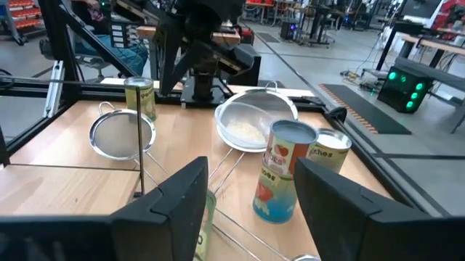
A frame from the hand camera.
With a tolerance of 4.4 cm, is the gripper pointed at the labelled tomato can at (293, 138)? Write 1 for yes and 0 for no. 0
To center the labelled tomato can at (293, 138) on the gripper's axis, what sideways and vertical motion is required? 6.9 cm right and 6.3 cm down
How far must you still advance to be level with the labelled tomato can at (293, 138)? about 19.2 cm
